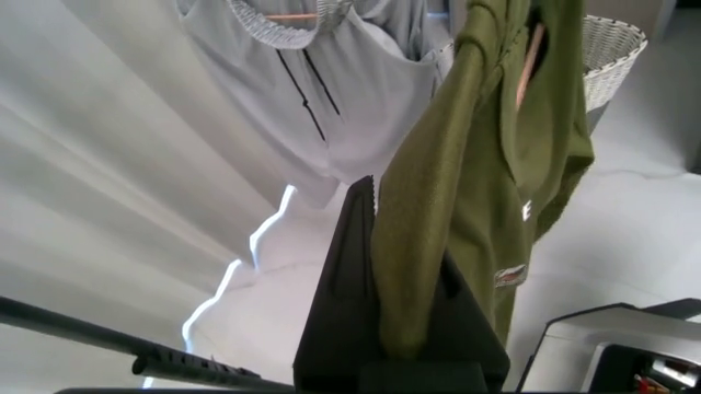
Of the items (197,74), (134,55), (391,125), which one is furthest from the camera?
(197,74)

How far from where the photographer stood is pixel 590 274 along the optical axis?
3.291 feet

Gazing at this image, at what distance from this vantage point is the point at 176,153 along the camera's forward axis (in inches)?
42.83

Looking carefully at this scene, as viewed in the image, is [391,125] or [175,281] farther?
[175,281]

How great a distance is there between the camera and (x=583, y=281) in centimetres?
100.0

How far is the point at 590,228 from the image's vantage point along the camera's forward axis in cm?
107.0

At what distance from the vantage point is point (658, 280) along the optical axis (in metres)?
0.932

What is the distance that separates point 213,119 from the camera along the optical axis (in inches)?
44.92

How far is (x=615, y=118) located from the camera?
1230mm

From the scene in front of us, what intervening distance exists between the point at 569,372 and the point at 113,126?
3.970 ft

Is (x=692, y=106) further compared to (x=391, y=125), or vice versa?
(x=692, y=106)

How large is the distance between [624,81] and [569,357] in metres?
1.114

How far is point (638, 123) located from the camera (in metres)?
1.193

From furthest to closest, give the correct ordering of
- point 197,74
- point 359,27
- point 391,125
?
1. point 197,74
2. point 391,125
3. point 359,27

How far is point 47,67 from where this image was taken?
780mm

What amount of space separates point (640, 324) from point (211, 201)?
3.979 ft

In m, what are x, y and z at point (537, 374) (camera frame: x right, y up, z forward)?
(0.381, -0.360, 0.716)

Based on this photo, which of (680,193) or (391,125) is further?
(680,193)

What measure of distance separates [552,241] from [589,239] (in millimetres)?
100

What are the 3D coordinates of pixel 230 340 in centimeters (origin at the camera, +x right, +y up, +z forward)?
(-43.2, -51.7, 127.8)

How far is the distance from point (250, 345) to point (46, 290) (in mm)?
617

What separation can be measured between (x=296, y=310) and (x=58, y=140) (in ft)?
2.784

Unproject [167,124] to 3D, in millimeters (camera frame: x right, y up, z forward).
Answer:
(-535, 218, 1030)
